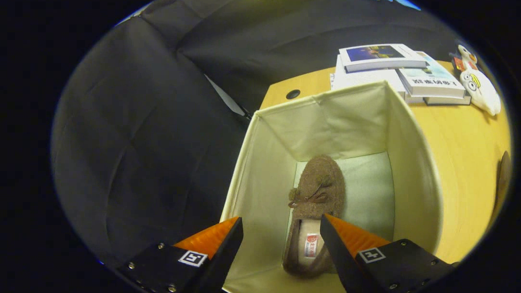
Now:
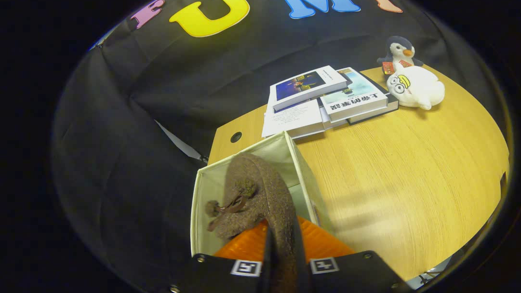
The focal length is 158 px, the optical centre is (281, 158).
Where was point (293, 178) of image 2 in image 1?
[371, 144]
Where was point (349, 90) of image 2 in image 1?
[428, 71]
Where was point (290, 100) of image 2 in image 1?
[366, 64]
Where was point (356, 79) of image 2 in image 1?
[433, 63]
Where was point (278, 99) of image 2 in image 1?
[352, 60]
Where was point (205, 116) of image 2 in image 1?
[258, 72]
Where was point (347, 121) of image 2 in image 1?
[424, 100]
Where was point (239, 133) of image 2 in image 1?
[297, 91]
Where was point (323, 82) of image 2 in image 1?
[401, 56]
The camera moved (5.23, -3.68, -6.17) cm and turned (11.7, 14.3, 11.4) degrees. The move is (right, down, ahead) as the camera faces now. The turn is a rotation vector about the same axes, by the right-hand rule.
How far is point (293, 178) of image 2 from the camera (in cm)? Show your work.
Same point in image 1: (371, 144)
Lens distortion: too large to triangulate
Depth ≈ 31.6 cm
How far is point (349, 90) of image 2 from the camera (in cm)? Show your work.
Same point in image 1: (428, 71)
Lens distortion: too large to triangulate
Depth ≈ 36.8 cm
